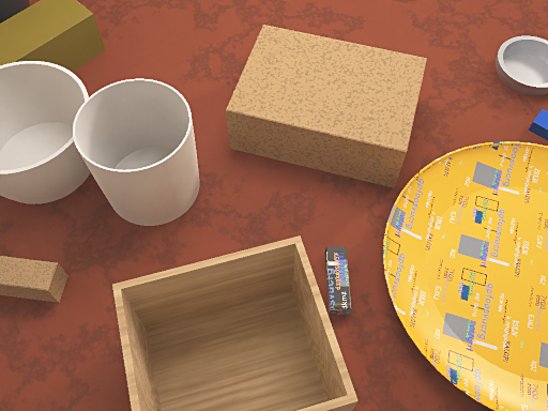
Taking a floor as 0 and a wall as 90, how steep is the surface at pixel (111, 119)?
88°.
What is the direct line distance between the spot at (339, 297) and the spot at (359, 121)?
5.6 inches.
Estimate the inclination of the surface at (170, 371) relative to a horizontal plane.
0°.
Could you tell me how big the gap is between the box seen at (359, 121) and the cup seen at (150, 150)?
1.3 inches.
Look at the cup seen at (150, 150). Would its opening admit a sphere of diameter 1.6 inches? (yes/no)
Yes.
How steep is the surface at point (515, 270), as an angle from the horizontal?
0°.
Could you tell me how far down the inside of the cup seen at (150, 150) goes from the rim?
3.2 inches.
